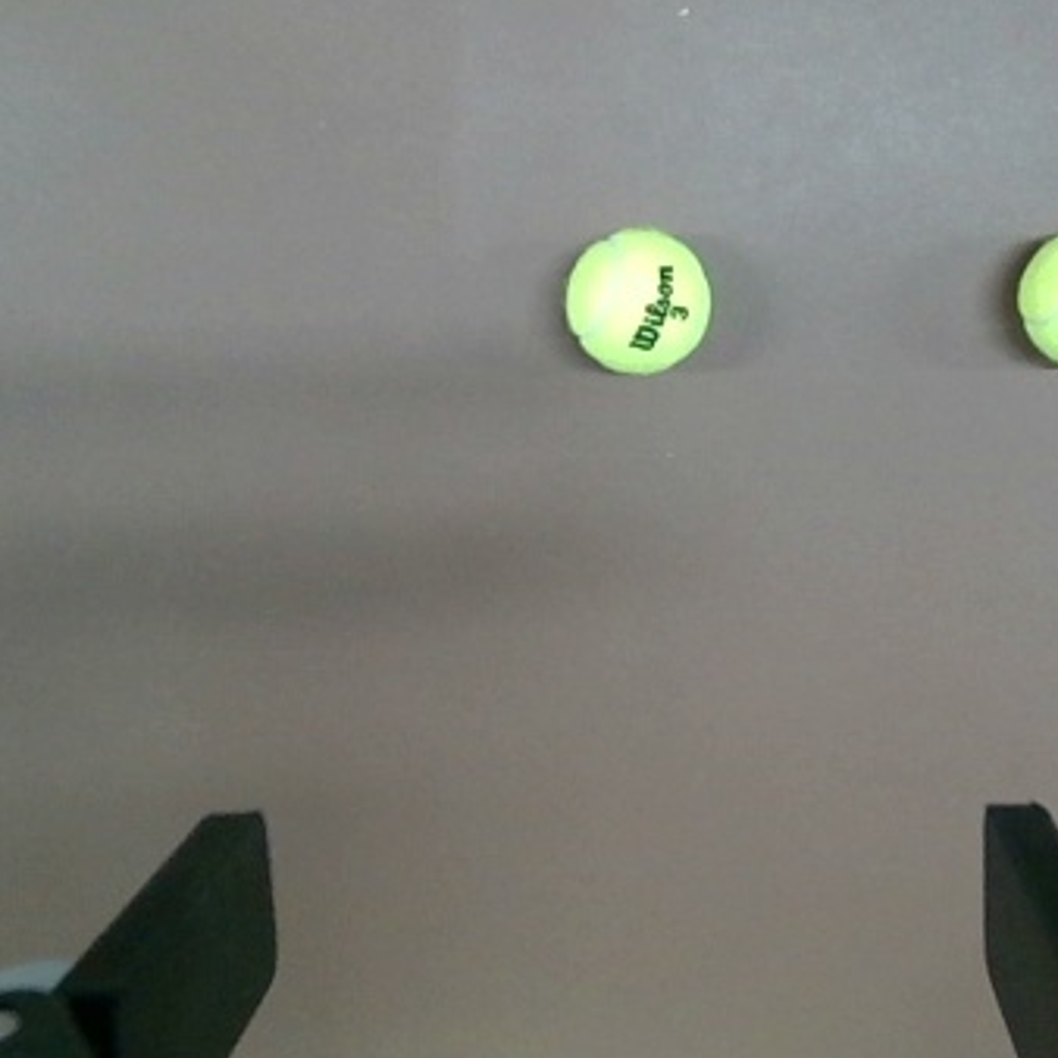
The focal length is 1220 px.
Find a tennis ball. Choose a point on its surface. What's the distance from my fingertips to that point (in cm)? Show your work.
Where the fingertips would meet: at (629, 828), depth ~ 16.4 cm
Tennis ball: at (643, 302), depth ~ 53.8 cm
Ahead = object depth - fingertip depth = 53.8 - 16.4 = 37.4 cm
Right of the fingertips ~ -1.8 cm
Down from the fingertips ~ -9.7 cm
Straight-line distance = sqrt(ahead**2 + right**2 + down**2) = sqrt(37.4**2 + (-1.8)**2 + (-9.7)**2) = 38.7 cm
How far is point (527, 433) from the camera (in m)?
0.61
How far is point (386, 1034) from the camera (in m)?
0.66
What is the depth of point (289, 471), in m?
0.61
